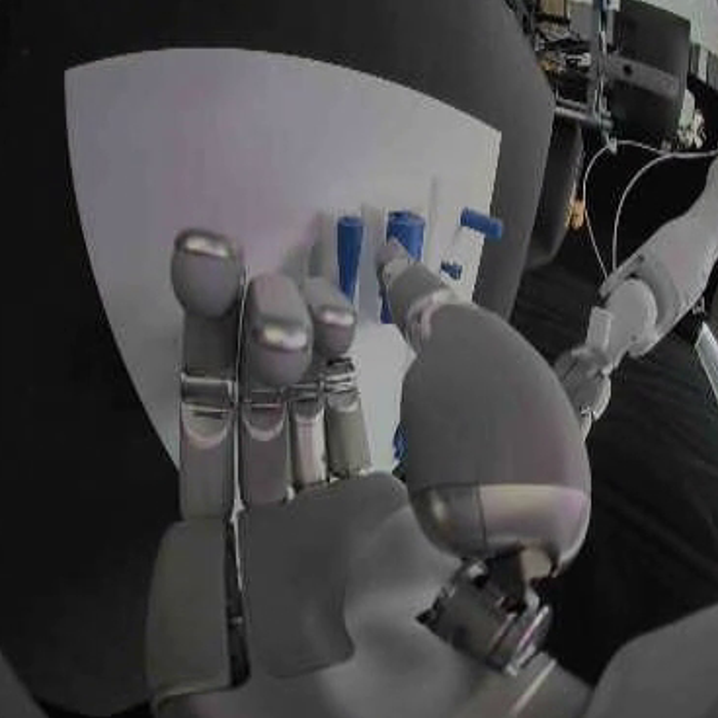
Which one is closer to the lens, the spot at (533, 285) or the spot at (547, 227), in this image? The spot at (547, 227).
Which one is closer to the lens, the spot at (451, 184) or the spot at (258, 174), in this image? The spot at (258, 174).
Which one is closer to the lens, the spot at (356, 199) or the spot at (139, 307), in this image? The spot at (139, 307).
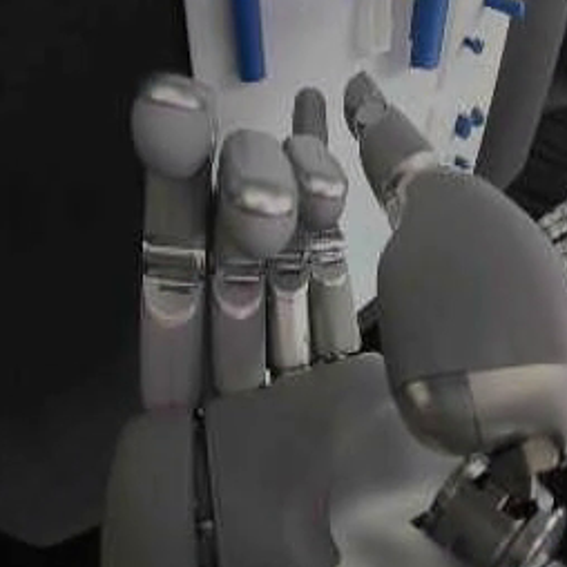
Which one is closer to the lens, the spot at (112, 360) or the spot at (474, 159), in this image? The spot at (112, 360).
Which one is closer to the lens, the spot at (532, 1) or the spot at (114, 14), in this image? The spot at (114, 14).
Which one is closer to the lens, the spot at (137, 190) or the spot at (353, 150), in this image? The spot at (137, 190).
